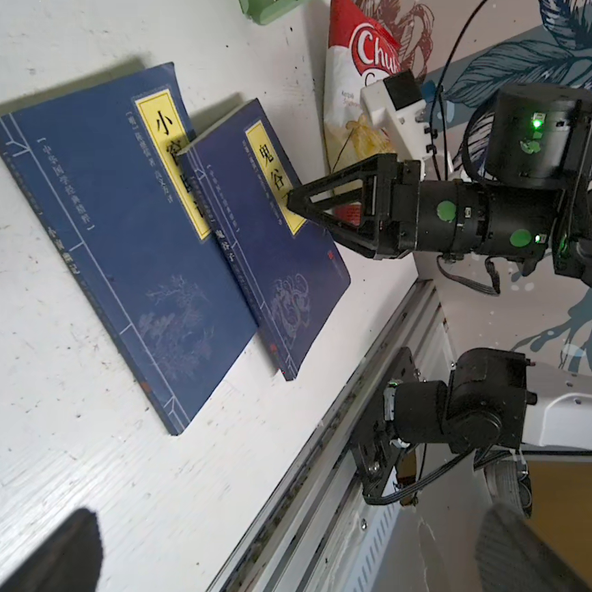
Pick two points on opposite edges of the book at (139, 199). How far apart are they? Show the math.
True span ~ 18.3 cm
Edges: (75, 91), (234, 360)
Apparent span = sqrt((234 - 75)**2 + (360 - 91)**2) = 312 px
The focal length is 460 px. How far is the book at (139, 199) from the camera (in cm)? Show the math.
Distance from the camera = focal length * true span / apparent span = 460 * 18.3 / 312 = 27.0 cm
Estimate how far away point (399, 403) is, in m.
0.504
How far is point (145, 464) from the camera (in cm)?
26.1
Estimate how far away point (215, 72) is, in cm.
38.0
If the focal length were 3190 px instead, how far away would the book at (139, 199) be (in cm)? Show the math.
Distance from the camera = focal length * true span / apparent span = 3190 * 18.3 / 312 = 187.1 cm
